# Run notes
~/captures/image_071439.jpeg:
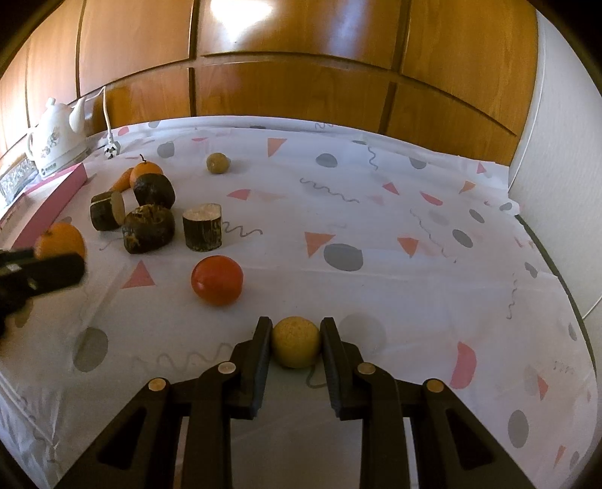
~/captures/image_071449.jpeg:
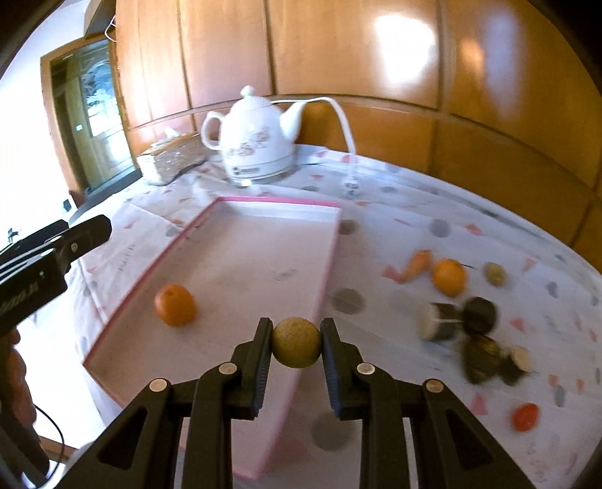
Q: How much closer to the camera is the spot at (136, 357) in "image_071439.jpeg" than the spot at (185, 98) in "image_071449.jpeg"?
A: 54.4 centimetres
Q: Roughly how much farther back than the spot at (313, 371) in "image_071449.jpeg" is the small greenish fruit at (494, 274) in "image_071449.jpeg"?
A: around 5.5 centimetres
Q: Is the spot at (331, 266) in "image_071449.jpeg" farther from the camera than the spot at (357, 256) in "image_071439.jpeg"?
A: yes
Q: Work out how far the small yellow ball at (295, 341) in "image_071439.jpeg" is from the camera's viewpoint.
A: around 9.9 centimetres
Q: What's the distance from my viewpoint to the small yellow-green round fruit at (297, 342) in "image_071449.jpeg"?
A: around 9.9 centimetres
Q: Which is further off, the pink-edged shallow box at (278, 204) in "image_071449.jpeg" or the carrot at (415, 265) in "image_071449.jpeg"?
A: the pink-edged shallow box
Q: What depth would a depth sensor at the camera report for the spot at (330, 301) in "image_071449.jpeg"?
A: around 21.4 centimetres
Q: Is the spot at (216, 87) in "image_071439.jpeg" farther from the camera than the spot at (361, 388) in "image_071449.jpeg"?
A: yes
